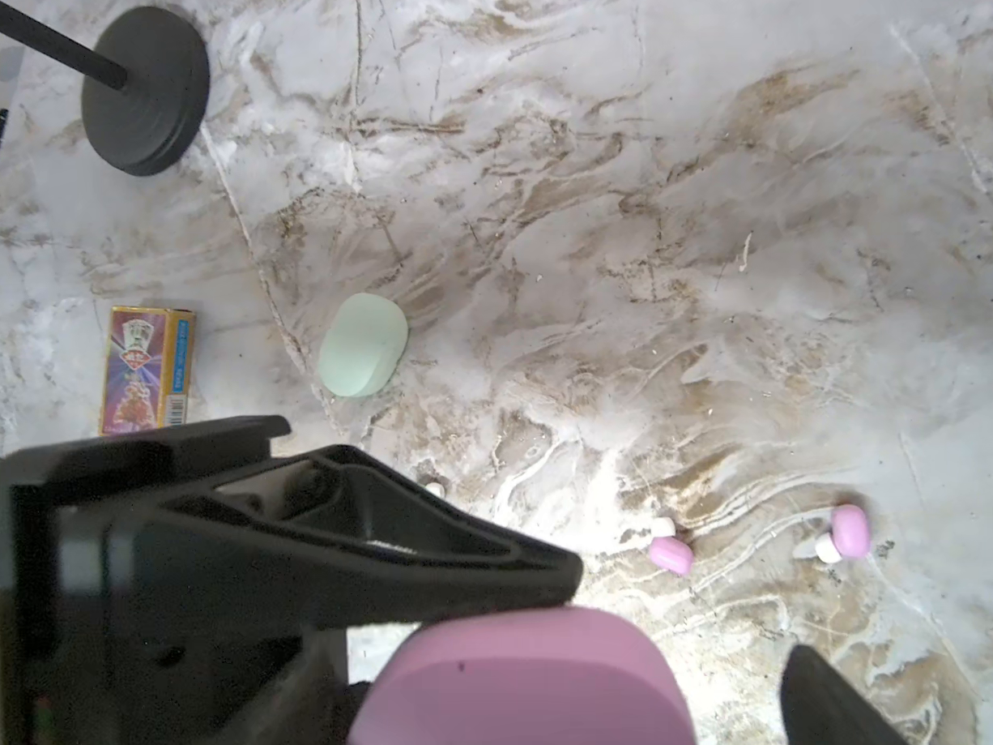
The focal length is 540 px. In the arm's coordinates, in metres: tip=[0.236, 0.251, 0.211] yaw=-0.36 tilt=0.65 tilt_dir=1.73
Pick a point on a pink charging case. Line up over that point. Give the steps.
Pink charging case: pixel (522, 734)
Going straight down, the gripper lands at: (550, 677)
Offset right in the image: about -0.002 m
Offset up in the image: about -0.005 m
Image right, in the arm's axes = (cos(yaw), sin(yaw)) = (cos(-0.36), sin(-0.36)) = (0.936, -0.352)
Image up, in the arm's axes = (-sin(yaw), cos(yaw)) = (0.352, 0.936)
Move = offset right * image right + offset up * image up = -0.002 * (0.936, -0.352) + (-0.005) * (0.352, 0.936) = (-0.004, -0.004) m
Target = tip + move = (0.236, 0.251) + (-0.004, -0.004) = (0.232, 0.247) m
Length of the move = sqrt((-0.004)^2 + (-0.004)^2) = 0.006 m
Lined up to begin with (within 0.02 m)? 0.006 < 0.02, so yes
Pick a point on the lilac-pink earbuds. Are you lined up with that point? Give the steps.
Lilac-pink earbuds: pixel (672, 555)
Going straight down, the gripper lands at: (550, 677)
Offset right in the image: about -0.005 m, ignoring height (the point only appears right of the landing spot because of the viewpoint)
Offset up in the image: about -0.021 m, ignoring height (the point only appears above the landing spot because of the viewpoint)
Image right, in the arm's axes = (cos(yaw), sin(yaw)) = (cos(-0.36), sin(-0.36)) = (0.936, -0.352)
Image up, in the arm's axes = (-sin(yaw), cos(yaw)) = (0.352, 0.936)
Move = offset right * image right + offset up * image up = -0.005 * (0.936, -0.352) + (-0.021) * (0.352, 0.936) = (-0.012, -0.018) m
Target = tip + move = (0.236, 0.251) + (-0.012, -0.018) = (0.224, 0.233) m
Length of the move = sqrt((-0.012)^2 + (-0.018)^2) = 0.022 m
Lined up (within 0.02 m)? 0.022 >= 0.02, so no
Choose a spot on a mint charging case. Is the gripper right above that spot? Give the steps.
Mint charging case: pixel (364, 344)
Going straight down, the gripper lands at: (550, 677)
Offset right in the image: about -0.176 m
Offset up in the image: about 0.081 m
Image right, in the arm's axes = (cos(yaw), sin(yaw)) = (cos(-0.36), sin(-0.36)) = (0.936, -0.352)
Image up, in the arm's axes = (-sin(yaw), cos(yaw)) = (0.352, 0.936)
Move = offset right * image right + offset up * image up = -0.176 * (0.936, -0.352) + 0.081 * (0.352, 0.936) = (-0.136, 0.138) m
Target = tip + move = (0.236, 0.251) + (-0.136, 0.138) = (0.100, 0.389) m
Length of the move = sqrt((-0.136)^2 + 0.138^2) = 0.194 m
Lined up (within 0.02 m)? 0.194 >= 0.02, so no
